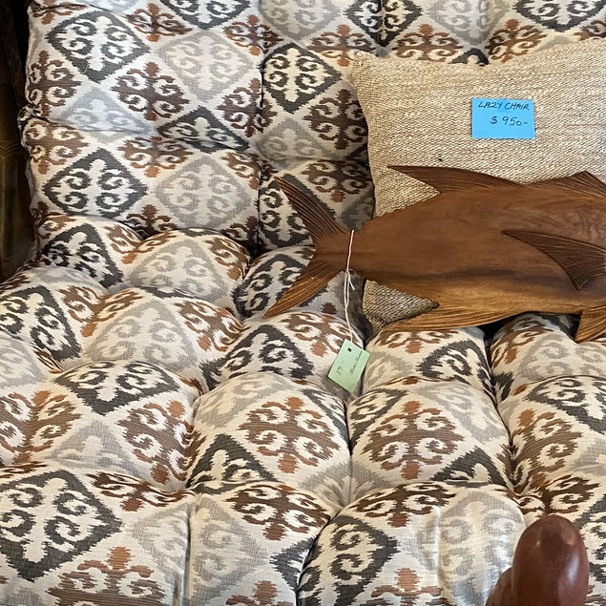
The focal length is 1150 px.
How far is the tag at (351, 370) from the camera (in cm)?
166.5
